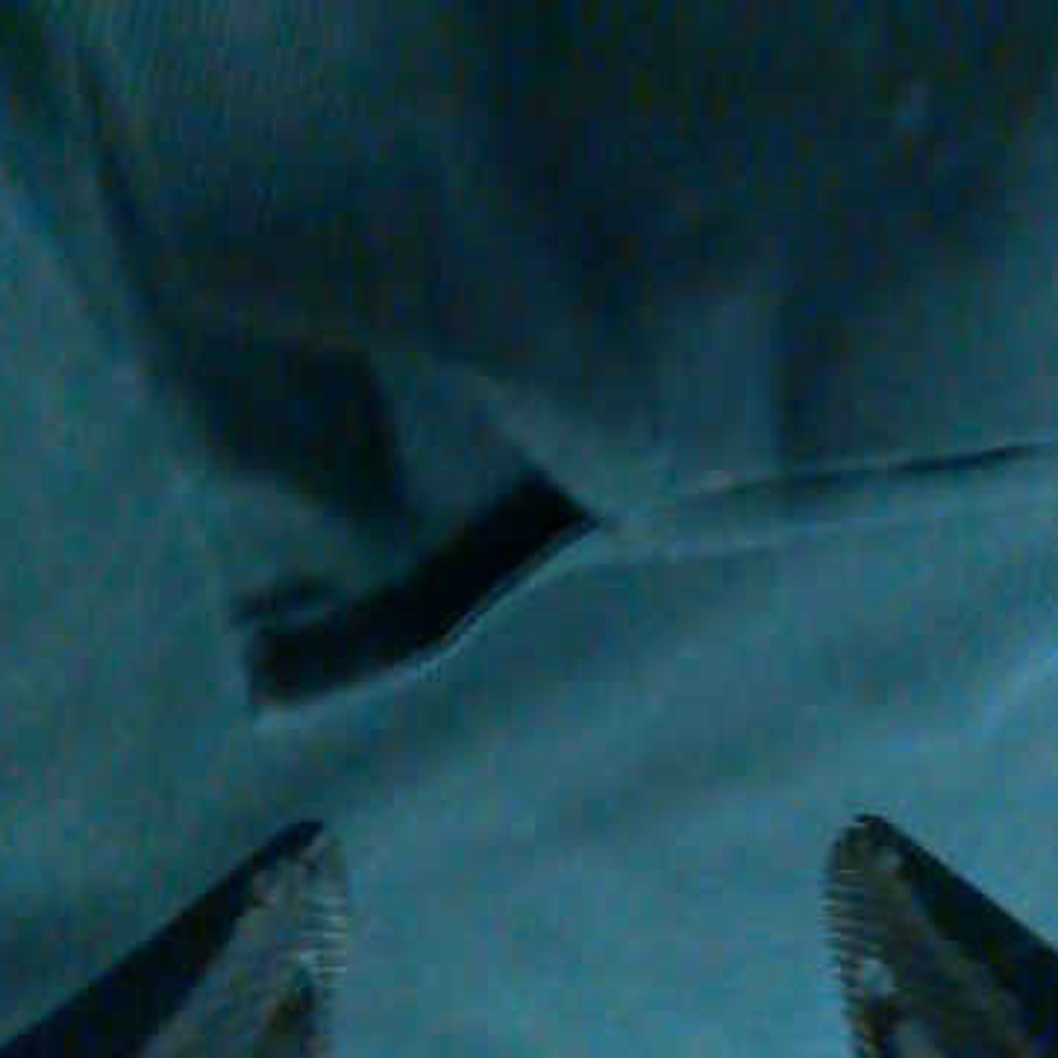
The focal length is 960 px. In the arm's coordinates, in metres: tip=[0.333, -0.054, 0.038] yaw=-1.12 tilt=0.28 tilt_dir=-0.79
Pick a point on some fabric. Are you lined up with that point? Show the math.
Fabric: pixel (912, 409)
Spot straight below the gripper: (496, 642)
Gap right in the image ≈ 0.062 m
Gap up in the image ≈ 0.032 m
Image right, in the arm's axes = (cos(yaw), sin(yaw)) = (cos(-1.12), sin(-1.12)) = (0.436, -0.900)
Image up, in the arm's axes = (-sin(yaw), cos(yaw)) = (0.900, 0.436)
Move = gap right · image right + gap up · image up = 0.062 · (0.436, -0.900) + 0.032 · (0.900, 0.436) = (0.056, -0.042) m
Target = tip + move = (0.333, -0.054) + (0.056, -0.042) = (0.389, -0.096) m
Distance to move = √(0.056² + (-0.042)²) = 0.070 m
Lined up (within 0.02 m)? 0.070 ≥ 0.02, so no
